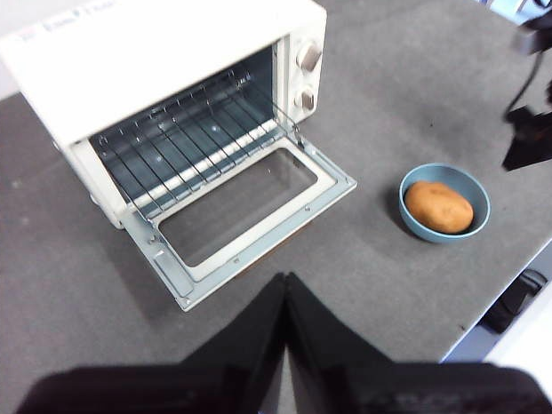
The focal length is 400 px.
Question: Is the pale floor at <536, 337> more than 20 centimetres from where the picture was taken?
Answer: Yep.

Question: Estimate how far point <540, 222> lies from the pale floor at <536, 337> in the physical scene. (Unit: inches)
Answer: Straight line: 7.1 inches.

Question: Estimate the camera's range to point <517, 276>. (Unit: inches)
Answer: 22.0 inches or so.

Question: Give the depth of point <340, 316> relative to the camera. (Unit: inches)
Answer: Around 20.4 inches.

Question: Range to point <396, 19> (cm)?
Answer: The camera is 84.2 centimetres from point <396, 19>.

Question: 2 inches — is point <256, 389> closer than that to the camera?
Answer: Nope.

